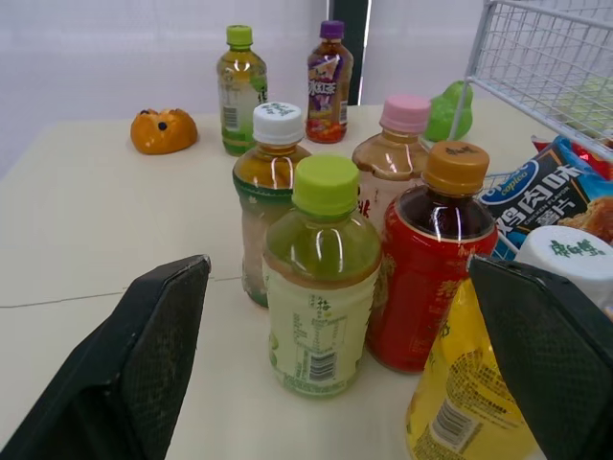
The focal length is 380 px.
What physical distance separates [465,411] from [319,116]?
0.443 meters

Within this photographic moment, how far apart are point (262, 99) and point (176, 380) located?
0.458m

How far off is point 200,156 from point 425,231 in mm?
395

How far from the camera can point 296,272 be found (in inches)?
7.18

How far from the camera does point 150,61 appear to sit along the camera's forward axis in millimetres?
706

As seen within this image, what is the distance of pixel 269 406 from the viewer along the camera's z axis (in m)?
0.241

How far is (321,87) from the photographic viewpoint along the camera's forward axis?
0.506 m

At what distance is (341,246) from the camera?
0.181 metres

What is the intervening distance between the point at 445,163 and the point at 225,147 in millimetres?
391

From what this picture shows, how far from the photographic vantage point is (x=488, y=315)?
9.2cm

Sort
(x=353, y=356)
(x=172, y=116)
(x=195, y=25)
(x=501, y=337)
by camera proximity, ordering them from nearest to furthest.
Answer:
(x=501, y=337) < (x=353, y=356) < (x=172, y=116) < (x=195, y=25)

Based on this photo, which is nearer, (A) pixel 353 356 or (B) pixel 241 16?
(A) pixel 353 356

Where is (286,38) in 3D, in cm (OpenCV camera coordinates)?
(-4.1, -37.4, 73.4)

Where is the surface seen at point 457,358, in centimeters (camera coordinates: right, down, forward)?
(6.3, 5.4, 15.9)

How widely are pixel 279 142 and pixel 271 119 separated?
0.047ft

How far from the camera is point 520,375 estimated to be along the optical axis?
0.078 meters

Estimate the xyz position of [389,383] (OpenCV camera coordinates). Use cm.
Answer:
(5.5, 10.3, 25.3)

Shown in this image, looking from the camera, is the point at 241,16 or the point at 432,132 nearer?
the point at 432,132

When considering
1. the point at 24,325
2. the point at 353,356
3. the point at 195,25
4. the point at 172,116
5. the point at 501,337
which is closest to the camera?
the point at 501,337

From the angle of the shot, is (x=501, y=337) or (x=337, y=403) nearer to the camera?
(x=501, y=337)

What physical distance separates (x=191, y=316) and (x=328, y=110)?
481 mm

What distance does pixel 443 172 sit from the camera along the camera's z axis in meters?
0.186

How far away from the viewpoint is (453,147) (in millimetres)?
193
